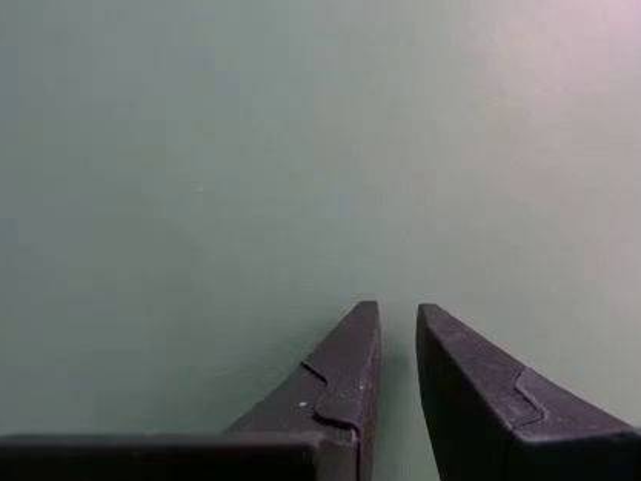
Please tell me the depth of the spot at pixel x=612, y=36 as seen from the camera. Measure in inches. Round it.
Answer: Estimated at 7 inches.
Between the spot at pixel x=612, y=36 and the spot at pixel x=49, y=143, what's the distance (inches)? Round it.
Answer: Approximately 7 inches.
Guess how far the spot at pixel x=446, y=226 is from the lens. Measure in inches. Round it.
Answer: Its depth is about 5 inches.
Tell me the distance from the viewpoint to the spot at pixel x=49, y=143. Measure in inches. Round it.
Answer: Close to 4 inches.
whats closer to the camera the spot at pixel x=234, y=274 or the spot at pixel x=363, y=435
Answer: That would be the spot at pixel x=363, y=435.
Depth reading at the spot at pixel x=66, y=171 (inches)? Round it.
Answer: 4 inches, roughly.
What's the camera's distance to the spot at pixel x=226, y=94 (inches)? Round it.
Answer: 5 inches, roughly.
